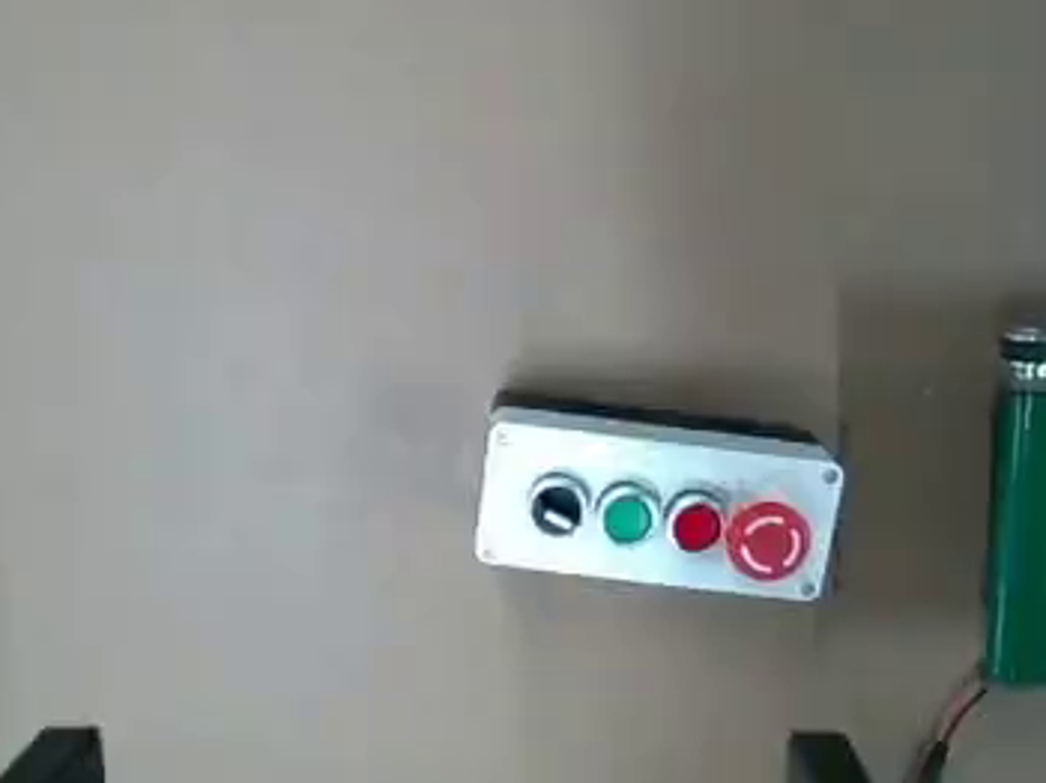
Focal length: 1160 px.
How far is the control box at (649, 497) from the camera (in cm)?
55.5
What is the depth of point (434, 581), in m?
0.635
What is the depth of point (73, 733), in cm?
14.1
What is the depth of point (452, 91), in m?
0.580
